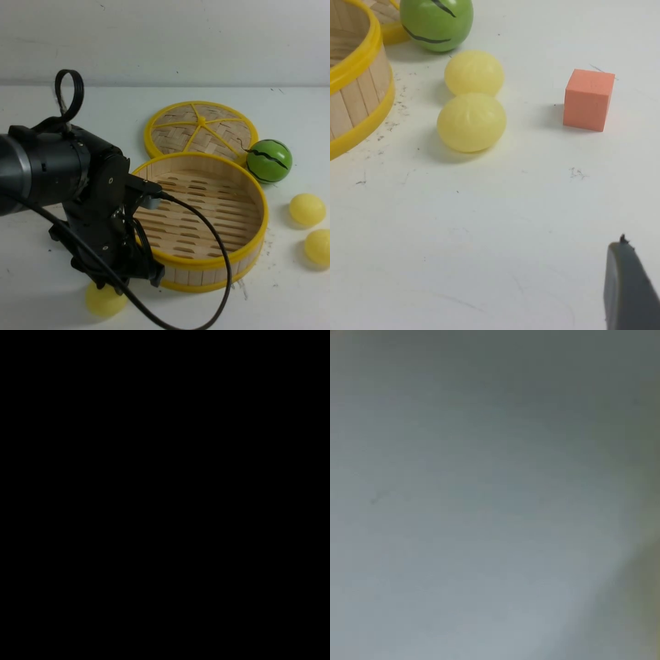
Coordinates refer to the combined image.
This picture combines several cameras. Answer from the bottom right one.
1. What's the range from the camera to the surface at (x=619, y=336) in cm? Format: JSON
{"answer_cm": 12.7}
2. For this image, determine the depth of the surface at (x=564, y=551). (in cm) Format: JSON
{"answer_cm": 13.8}
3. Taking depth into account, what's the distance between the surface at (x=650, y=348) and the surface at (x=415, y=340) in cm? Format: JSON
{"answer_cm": 3.7}
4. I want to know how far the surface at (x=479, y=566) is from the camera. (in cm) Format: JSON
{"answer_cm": 14.1}
